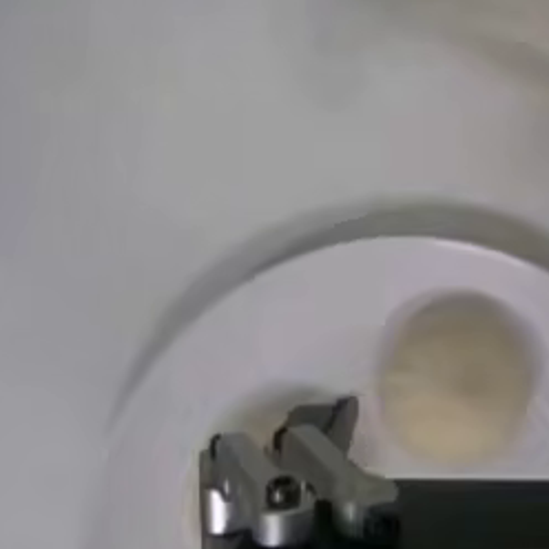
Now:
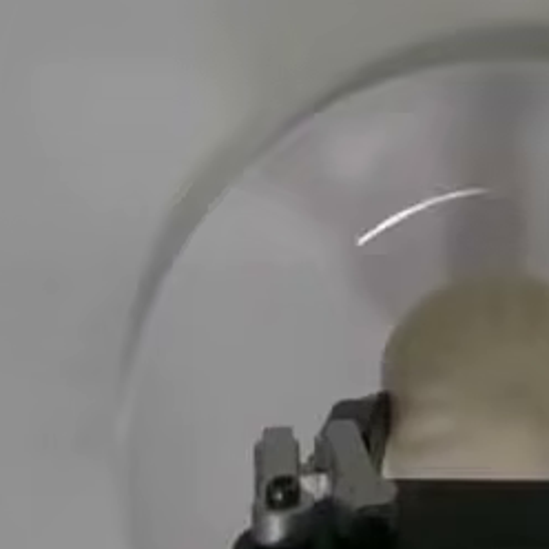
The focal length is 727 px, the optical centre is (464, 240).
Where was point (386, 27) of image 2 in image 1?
[373, 182]
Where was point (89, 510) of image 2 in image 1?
out of view
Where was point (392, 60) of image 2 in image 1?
[375, 209]
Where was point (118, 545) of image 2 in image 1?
out of view
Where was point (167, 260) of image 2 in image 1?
[164, 351]
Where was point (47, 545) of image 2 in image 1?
out of view
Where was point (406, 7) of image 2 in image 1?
[392, 168]
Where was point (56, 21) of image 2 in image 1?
[108, 146]
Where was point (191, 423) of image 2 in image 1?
[161, 494]
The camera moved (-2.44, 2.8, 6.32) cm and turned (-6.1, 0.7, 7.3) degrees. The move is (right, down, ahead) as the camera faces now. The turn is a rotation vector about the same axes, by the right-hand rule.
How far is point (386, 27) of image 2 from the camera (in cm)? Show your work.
In image 1: (373, 182)
Lens distortion: small
Corrected for the turn = (373, 182) rotated by (6.1, -0.7, -7.3) degrees = (351, 116)
Parallax in y = 116 - 27 = 89 px
Pixels from centre = 116 - 240 = -124 px
Depth = (focal length * move down - pixels from centre * move ahead) / parallax = (727 * 2.8 - (-124) * 6.32) / 89 = (2035.6 - (-783.68)) / 89 = 2819.28 / 89 = 31.7 cm
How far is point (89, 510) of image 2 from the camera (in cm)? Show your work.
In image 1: out of view, so can't triangulate
Estimated depth ≈ 29.5 cm
